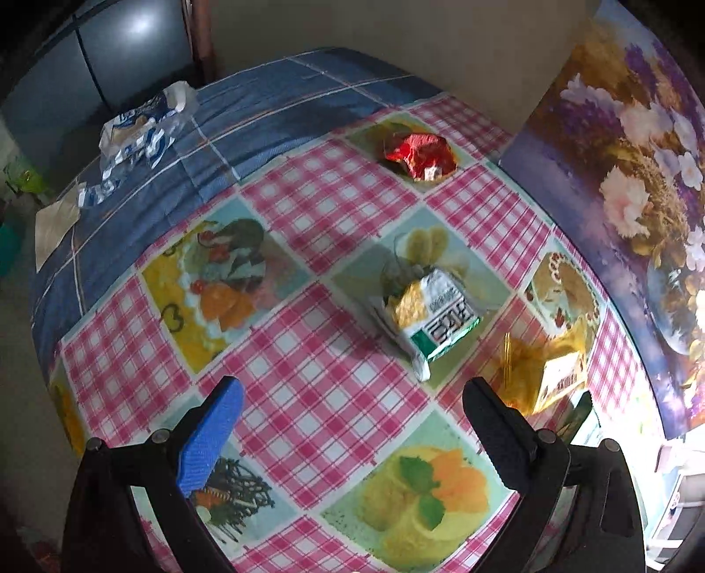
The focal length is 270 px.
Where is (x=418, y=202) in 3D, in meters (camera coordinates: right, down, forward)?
(0.063, -0.094, 0.236)

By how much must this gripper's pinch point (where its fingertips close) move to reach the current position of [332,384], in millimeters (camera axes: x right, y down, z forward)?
(-13, 21, 48)

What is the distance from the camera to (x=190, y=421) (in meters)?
0.071

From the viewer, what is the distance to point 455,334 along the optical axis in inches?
6.65

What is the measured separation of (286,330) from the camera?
188mm

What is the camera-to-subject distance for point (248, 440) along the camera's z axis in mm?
159

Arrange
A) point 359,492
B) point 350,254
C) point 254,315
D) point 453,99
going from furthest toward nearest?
point 453,99, point 350,254, point 254,315, point 359,492

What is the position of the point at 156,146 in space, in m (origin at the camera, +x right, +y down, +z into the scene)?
(-0.229, -0.182, 0.215)

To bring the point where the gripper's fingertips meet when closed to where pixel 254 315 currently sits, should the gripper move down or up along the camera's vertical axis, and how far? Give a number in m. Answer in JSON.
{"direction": "up", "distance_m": 0.025}

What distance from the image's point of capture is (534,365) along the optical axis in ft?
0.504

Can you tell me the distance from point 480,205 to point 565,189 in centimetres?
12.3

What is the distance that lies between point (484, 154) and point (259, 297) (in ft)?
1.041

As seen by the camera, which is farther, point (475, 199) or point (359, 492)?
point (475, 199)

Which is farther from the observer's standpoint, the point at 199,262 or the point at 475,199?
the point at 475,199

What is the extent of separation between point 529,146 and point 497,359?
25.2cm

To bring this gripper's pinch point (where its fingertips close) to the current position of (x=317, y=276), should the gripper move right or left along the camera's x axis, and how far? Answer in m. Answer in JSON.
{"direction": "left", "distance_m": 0.026}

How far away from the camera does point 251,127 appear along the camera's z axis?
0.855 ft

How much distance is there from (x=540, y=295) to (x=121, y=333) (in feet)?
1.276

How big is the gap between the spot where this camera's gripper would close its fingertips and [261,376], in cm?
7.8

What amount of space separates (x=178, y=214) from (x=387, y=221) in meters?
0.199

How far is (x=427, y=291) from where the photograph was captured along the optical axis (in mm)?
178

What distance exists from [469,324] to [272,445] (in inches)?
6.23

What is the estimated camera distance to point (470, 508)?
15.1cm

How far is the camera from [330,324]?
0.630 feet

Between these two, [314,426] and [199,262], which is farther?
[199,262]

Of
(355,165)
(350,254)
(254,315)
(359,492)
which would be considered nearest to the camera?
(359,492)

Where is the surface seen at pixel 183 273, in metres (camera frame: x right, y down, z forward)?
(-0.141, -0.025, 0.194)
